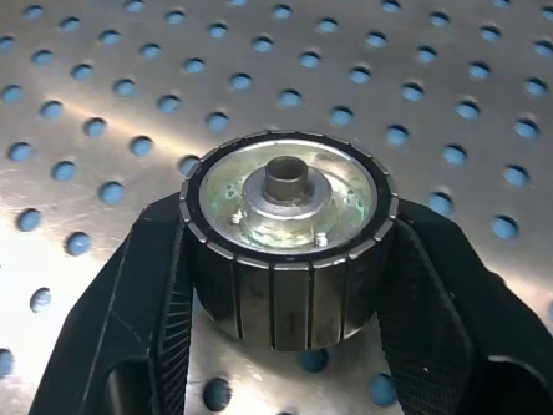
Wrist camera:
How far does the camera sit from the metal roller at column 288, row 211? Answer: 8.1 cm.
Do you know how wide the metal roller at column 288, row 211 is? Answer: 3.4 cm.
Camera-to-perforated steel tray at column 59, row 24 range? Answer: 17.3 cm.
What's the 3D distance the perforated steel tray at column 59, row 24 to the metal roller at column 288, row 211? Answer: 12.7 cm.
